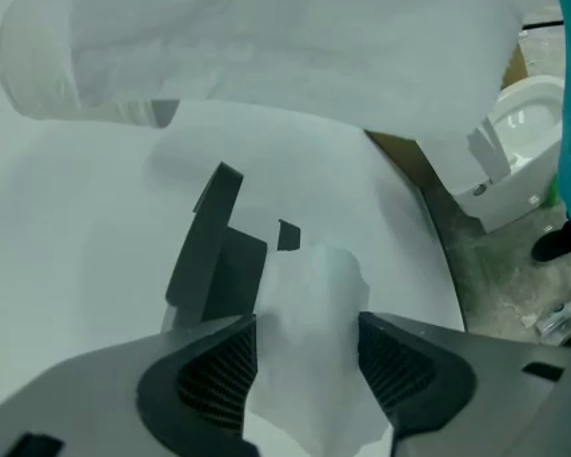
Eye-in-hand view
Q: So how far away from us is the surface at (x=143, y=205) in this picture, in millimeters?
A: ~190 mm
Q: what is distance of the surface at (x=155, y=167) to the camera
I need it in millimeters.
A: ~213 mm
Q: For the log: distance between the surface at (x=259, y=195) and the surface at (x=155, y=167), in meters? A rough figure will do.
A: ~0.14 m
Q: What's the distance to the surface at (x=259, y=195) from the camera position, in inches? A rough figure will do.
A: ~11 in
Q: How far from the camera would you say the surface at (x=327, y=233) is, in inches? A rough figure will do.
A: ~13 in
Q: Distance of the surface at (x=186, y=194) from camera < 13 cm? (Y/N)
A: N
